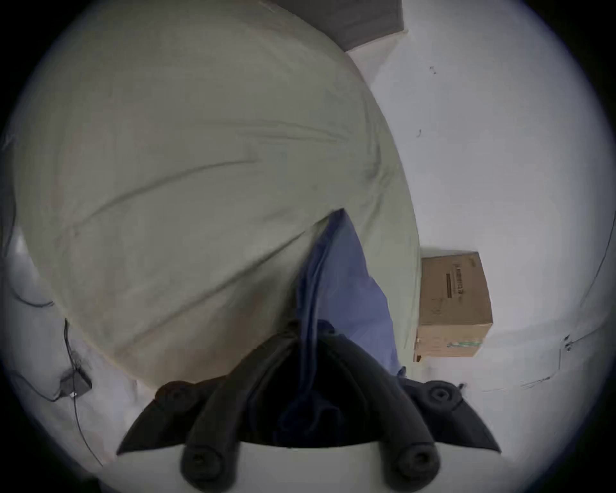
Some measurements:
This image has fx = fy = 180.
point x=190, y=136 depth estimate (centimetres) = 6.8
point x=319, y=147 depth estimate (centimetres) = 17.0
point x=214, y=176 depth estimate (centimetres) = 8.0
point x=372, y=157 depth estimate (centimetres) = 33.1
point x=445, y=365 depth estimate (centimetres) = 105.5
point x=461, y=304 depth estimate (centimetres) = 82.3
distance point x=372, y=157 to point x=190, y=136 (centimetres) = 34.9
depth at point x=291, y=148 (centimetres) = 13.3
